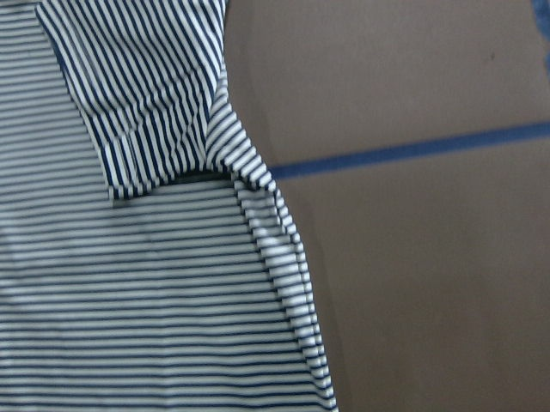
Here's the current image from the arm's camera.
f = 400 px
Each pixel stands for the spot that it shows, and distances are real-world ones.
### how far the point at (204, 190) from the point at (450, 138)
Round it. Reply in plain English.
Looks like 6 in.

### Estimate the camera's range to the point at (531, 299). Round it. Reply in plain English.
The point at (531, 299) sits about 9 in away.

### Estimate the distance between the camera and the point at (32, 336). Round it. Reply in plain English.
Its depth is about 10 in.

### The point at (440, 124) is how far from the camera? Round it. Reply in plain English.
Estimated at 10 in.

